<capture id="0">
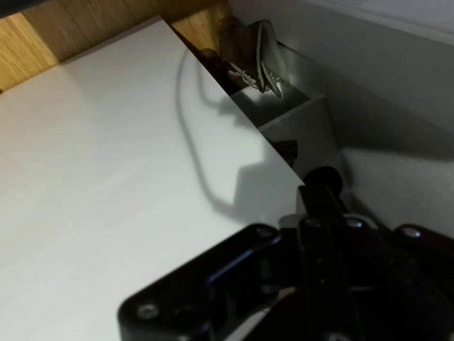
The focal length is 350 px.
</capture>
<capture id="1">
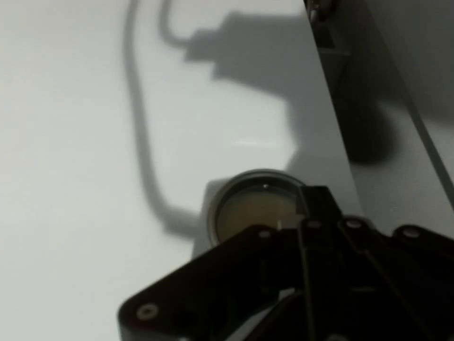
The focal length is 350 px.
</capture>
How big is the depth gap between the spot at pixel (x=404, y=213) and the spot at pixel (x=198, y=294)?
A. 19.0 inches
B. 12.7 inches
B
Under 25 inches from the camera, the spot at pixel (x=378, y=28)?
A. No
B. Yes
B
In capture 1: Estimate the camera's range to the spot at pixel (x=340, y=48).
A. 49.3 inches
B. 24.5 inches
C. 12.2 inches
B
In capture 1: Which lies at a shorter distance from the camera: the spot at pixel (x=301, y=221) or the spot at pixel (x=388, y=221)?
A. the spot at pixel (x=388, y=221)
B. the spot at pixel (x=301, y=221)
B
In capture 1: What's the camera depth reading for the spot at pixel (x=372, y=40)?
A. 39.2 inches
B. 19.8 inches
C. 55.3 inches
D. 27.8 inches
B
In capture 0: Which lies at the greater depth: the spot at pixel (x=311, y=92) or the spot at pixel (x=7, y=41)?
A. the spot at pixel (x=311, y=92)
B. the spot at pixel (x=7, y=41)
B
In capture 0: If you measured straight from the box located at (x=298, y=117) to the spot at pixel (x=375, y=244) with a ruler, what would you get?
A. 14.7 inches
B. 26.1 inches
B
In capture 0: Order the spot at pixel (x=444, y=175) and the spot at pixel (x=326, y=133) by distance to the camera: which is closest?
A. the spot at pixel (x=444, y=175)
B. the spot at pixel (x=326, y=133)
A
